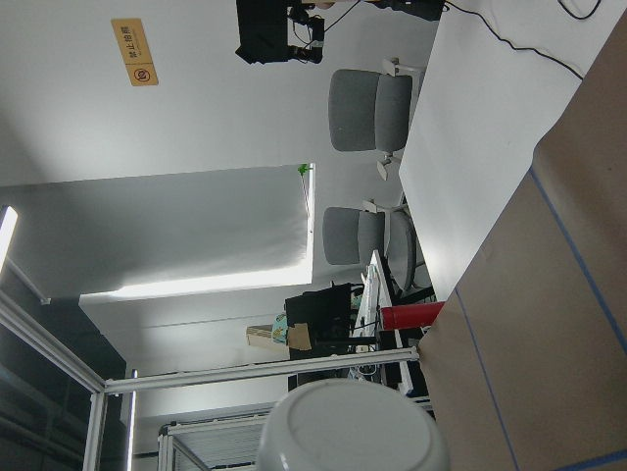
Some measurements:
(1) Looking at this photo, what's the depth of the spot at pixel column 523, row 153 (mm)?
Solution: 903 mm
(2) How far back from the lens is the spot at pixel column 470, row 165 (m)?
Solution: 1.136 m
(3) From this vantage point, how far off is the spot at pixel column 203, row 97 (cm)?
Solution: 279.8 cm
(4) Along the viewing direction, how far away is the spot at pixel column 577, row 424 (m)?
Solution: 0.647 m
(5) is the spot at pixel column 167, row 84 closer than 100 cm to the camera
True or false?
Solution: false
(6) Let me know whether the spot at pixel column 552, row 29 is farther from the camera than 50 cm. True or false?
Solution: true
